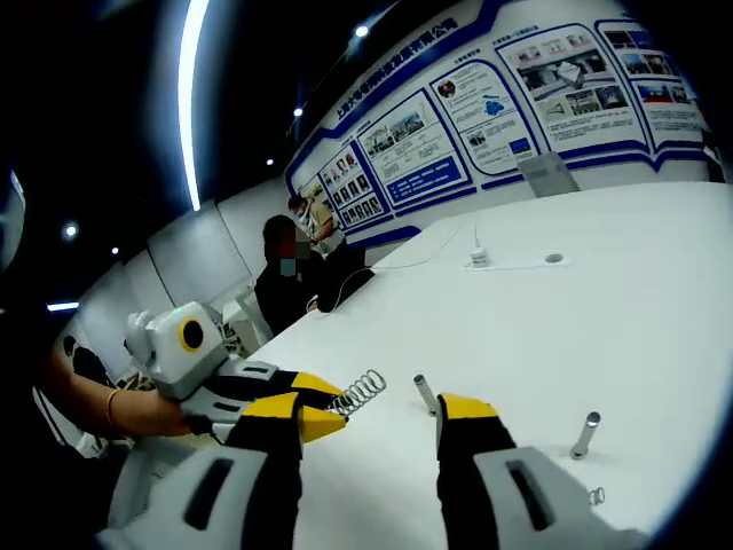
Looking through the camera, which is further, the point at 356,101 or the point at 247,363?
the point at 356,101

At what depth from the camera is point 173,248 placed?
3.381 meters

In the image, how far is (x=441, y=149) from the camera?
81.59 inches

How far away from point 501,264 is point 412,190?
95.77 inches

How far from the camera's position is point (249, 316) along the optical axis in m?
1.277

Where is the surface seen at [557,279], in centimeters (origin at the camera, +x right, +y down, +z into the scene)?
(31.8, -0.7, 32.1)

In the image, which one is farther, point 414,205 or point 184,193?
point 184,193

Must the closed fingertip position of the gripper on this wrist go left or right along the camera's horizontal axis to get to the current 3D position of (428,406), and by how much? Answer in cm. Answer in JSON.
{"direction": "right", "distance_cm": 5.9}

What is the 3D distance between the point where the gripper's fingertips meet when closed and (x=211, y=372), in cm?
15.0

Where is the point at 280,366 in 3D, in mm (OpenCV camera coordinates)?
(-217, 199, 527)

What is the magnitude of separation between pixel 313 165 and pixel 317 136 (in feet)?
1.885

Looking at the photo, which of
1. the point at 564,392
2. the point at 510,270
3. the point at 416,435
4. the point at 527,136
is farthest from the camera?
the point at 527,136

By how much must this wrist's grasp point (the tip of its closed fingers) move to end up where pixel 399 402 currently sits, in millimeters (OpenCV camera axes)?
(32, 89, 150)

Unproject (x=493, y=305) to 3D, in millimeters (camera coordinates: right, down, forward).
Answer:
(203, 37, 363)

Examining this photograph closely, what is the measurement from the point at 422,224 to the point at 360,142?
4.356ft

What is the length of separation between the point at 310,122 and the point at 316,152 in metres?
0.539

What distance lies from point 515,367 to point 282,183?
5.358 metres

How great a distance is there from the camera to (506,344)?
0.889ft

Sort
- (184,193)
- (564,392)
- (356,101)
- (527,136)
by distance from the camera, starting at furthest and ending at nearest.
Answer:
1. (184,193)
2. (356,101)
3. (527,136)
4. (564,392)

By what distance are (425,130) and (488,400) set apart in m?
2.522

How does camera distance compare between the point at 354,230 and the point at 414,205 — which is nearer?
the point at 414,205

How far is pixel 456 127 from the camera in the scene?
71.25 inches

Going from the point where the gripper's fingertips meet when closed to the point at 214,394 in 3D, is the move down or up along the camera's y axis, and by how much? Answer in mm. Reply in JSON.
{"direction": "down", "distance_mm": 25}

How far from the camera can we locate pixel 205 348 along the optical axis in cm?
16.2

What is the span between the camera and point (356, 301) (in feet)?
2.253

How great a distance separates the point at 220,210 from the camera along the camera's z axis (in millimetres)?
3907

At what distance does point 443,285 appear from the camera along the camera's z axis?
20.47 inches
